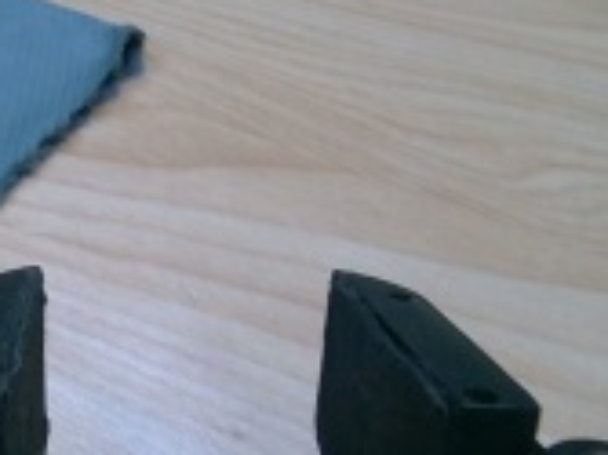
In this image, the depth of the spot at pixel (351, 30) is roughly 24.7 centimeters.
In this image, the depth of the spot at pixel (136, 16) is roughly 24.6 centimeters.
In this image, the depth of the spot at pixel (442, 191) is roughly 20.2 centimeters.
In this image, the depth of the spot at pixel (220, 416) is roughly 15.1 centimeters.
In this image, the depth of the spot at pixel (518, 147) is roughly 21.5 centimeters.
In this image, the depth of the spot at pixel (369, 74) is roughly 23.2 centimeters.
